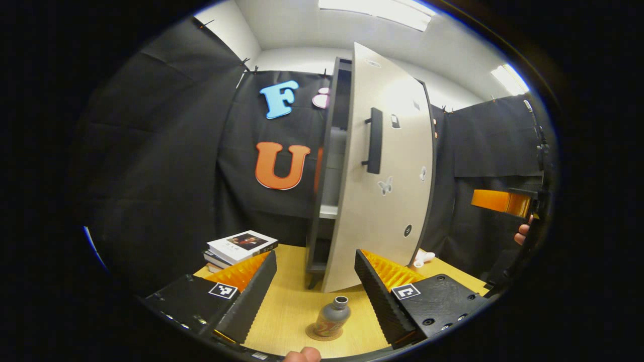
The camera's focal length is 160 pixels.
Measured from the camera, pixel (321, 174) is 0.414 m away.
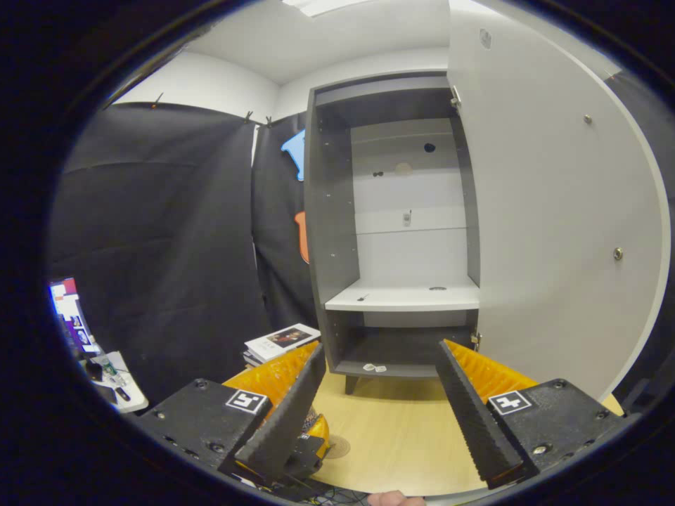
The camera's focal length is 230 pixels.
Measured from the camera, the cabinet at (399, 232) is 0.695 m away.
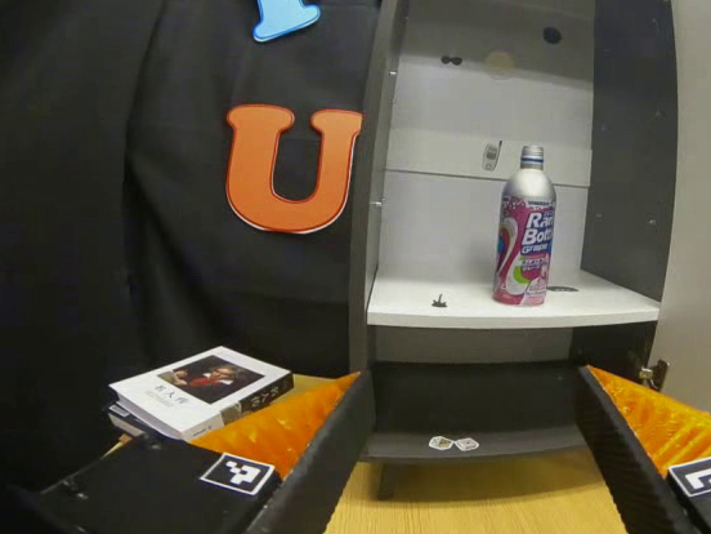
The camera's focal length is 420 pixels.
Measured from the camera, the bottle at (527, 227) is 0.400 m away.
